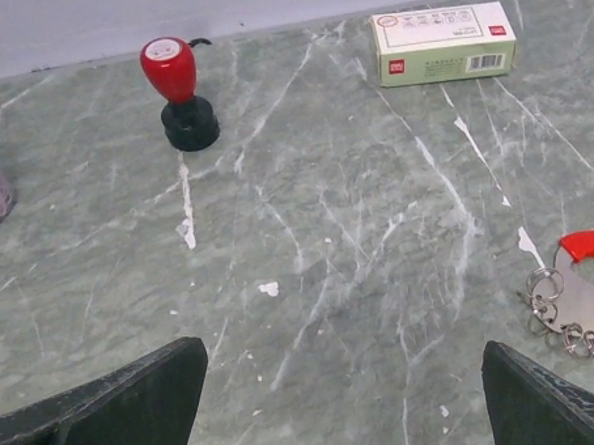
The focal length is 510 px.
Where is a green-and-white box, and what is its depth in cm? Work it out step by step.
Pixel: (452, 42)
Endpoints: (377, 51), (514, 36)
Apparent size = sqrt((514 - 377)^2 + (51 - 36)^2) = 138 px
Actual size: about 11.0 cm
Distance = focal length * actual size / apparent size = 510 * 11.0 / 138 = 40.7 cm
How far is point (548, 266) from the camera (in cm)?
34.4
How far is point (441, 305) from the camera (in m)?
0.33
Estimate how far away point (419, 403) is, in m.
0.30
